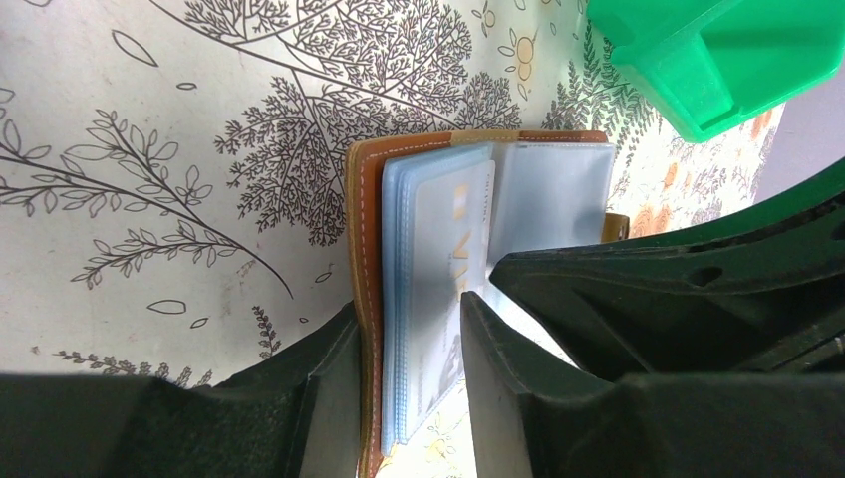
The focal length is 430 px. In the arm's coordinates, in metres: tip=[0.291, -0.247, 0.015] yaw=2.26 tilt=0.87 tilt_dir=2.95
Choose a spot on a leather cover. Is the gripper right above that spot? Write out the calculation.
Leather cover: pixel (363, 229)
Spot straight below the gripper: (418, 297)
Offset right in the picture ≈ -0.027 m
Offset up in the picture ≈ 0.034 m
Picture right, in the arm's axes = (cos(yaw), sin(yaw)) = (cos(2.26), sin(2.26)) = (-0.636, 0.772)
Picture up, in the arm's axes = (-sin(yaw), cos(yaw)) = (-0.772, -0.636)
Move = offset right × picture right + offset up × picture up = -0.027 × (-0.636, 0.772) + 0.034 × (-0.772, -0.636) = (-0.009, -0.042) m
Goal = tip + move = (0.291, -0.247) + (-0.009, -0.042) = (0.282, -0.289) m
Length of the move = √((-0.009)² + (-0.042)²) = 0.043 m
Lined up (within 0.02 m)? 0.043 ≥ 0.02, so no
